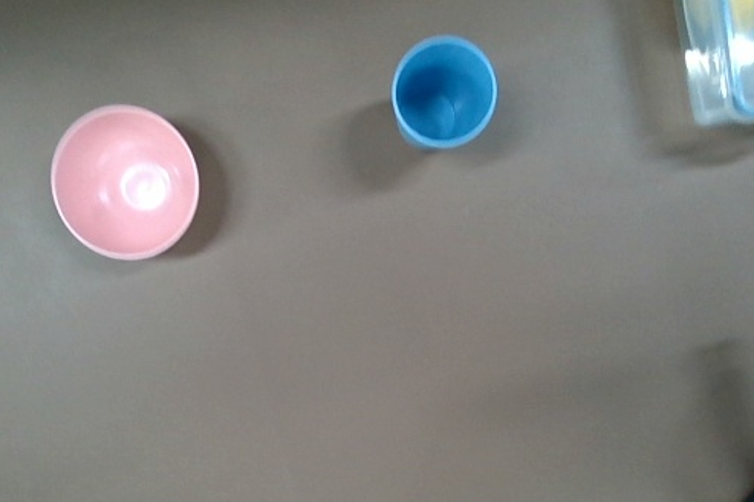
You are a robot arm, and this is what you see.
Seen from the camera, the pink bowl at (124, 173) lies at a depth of 57 centimeters.
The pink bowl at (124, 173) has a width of 13 centimeters.
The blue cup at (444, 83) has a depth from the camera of 55 centimeters.
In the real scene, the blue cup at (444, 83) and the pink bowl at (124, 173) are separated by 32 centimeters, point to point.
